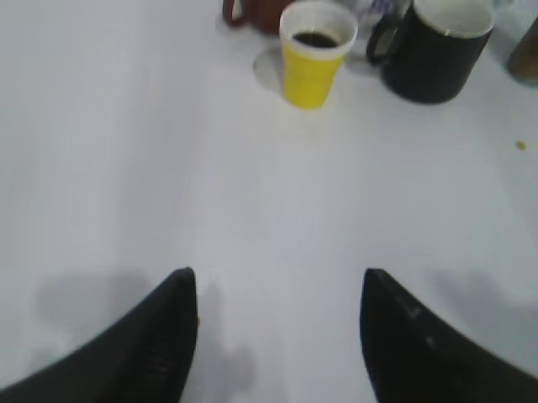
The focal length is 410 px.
<question>In order to align with the coffee, should the arm translate left or right?</question>
<answer>Right</answer>
<question>on the wrist cam picture how far up or down is the coffee from where the fingers aim</question>
<answer>Up 6.7 centimetres</answer>
<question>Depth reading at the coffee?</question>
<answer>40.6 centimetres</answer>
